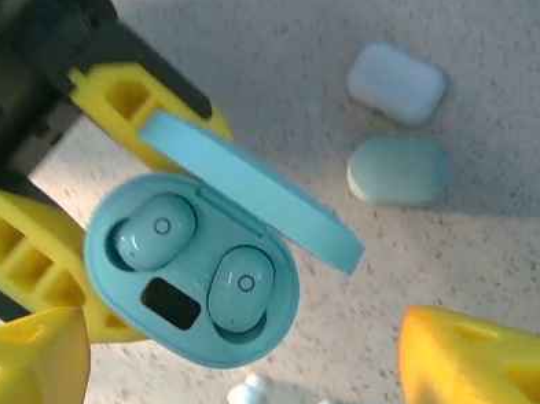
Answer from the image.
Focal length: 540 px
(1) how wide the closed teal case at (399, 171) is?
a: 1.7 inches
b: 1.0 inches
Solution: a
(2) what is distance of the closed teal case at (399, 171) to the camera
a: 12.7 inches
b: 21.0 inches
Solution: a
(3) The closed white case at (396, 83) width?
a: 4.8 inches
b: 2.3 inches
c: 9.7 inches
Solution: b
